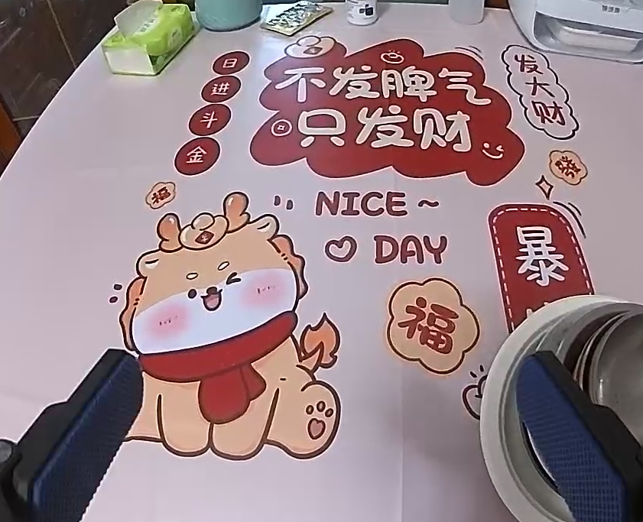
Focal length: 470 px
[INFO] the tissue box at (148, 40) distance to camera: 24 inches
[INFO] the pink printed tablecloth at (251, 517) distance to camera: 13 inches
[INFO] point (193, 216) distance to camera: 19 inches
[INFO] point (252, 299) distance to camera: 17 inches
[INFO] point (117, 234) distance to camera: 19 inches
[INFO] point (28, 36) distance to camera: 35 inches
